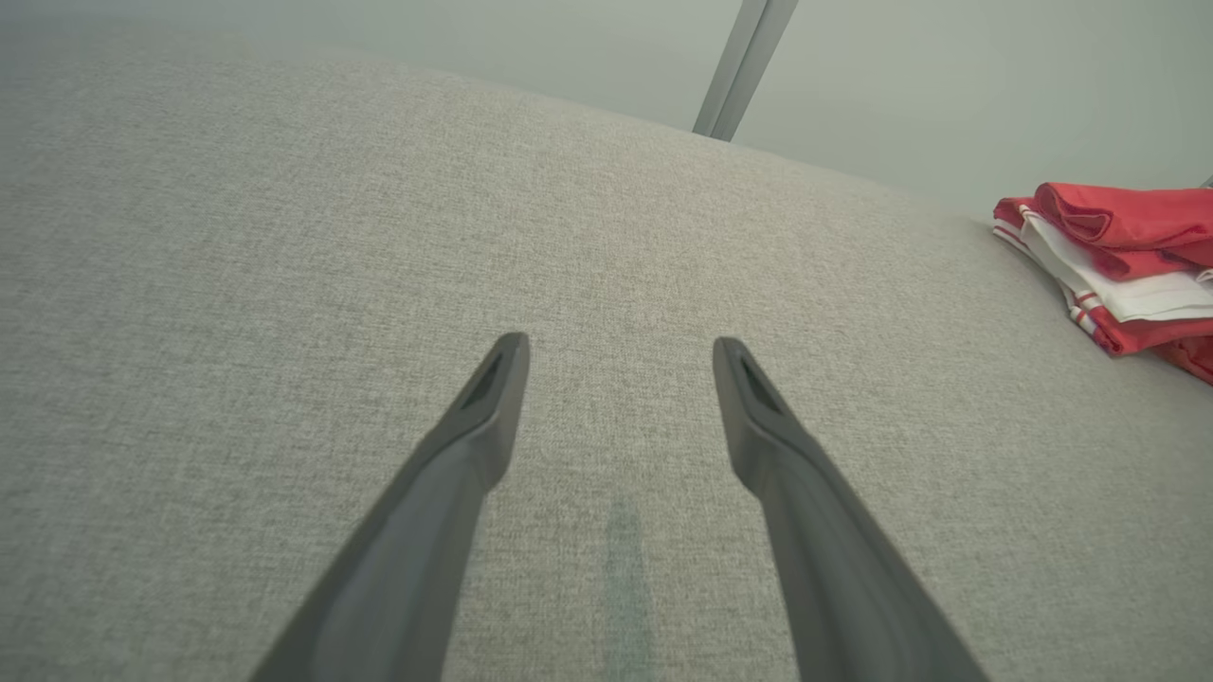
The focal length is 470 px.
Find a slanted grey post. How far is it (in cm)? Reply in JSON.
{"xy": [743, 65], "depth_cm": 57.4}
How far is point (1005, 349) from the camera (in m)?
0.24
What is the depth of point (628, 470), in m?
0.14
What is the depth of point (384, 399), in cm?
13.5
